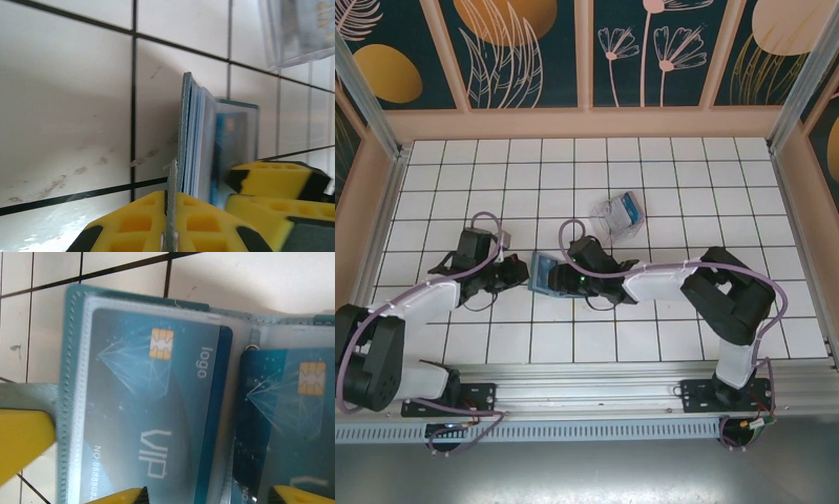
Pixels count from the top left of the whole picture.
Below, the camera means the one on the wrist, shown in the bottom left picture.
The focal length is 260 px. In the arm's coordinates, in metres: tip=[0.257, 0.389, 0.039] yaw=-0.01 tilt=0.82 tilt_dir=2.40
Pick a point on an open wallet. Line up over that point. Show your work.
Open wallet: at (75, 311)
Going straight down, the gripper lands at: (230, 491)
Offset right in the picture ≈ -0.042 m
Offset up in the picture ≈ 0.073 m
Picture right, in the arm's axes = (cos(yaw), sin(yaw)) = (cos(-0.01), sin(-0.01)) = (1.000, -0.010)
Picture up, in the arm's axes = (-sin(yaw), cos(yaw)) = (0.010, 1.000)
Move = offset right × picture right + offset up × picture up = -0.042 × (1.000, -0.010) + 0.073 × (0.010, 1.000) = (-0.041, 0.073) m
Target = tip + move = (0.257, 0.389) + (-0.041, 0.073) = (0.216, 0.462) m
Length of the move = √((-0.041)² + 0.073²) = 0.084 m
Already lined up (within 0.02 m)? 0.084 ≥ 0.02, so no
